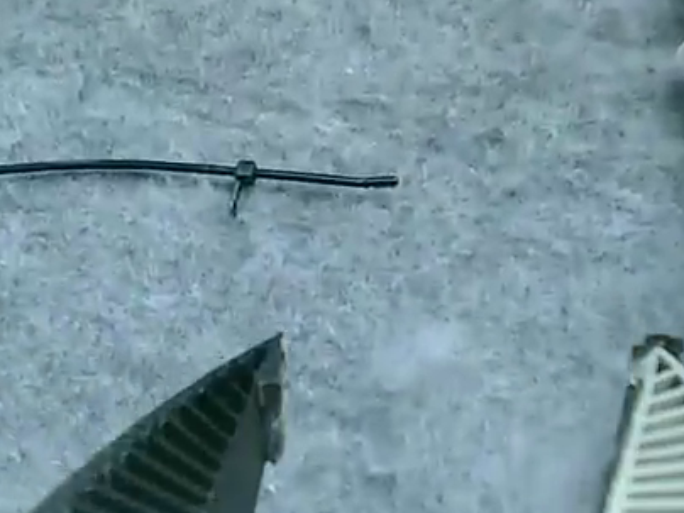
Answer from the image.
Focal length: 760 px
closest to lens, the surface at [187, 359] or the surface at [669, 369] - The surface at [669, 369].
the surface at [544, 34] camera depth - 17.6cm.
the surface at [491, 158] camera distance - 17.1cm.
the surface at [319, 114] camera depth - 17.7cm.
lens-to-surface at [43, 63] distance - 18.7cm.
